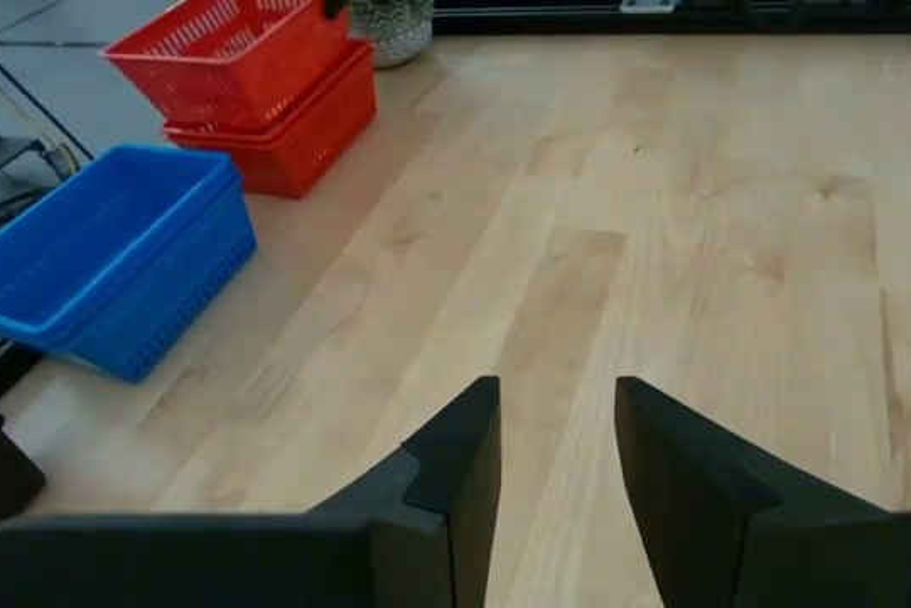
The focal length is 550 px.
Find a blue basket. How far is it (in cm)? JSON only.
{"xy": [71, 264], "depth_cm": 37.1}
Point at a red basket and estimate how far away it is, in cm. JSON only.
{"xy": [228, 83], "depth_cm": 36.3}
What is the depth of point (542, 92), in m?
0.49
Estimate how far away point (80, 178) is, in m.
0.37
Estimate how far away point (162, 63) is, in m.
0.36
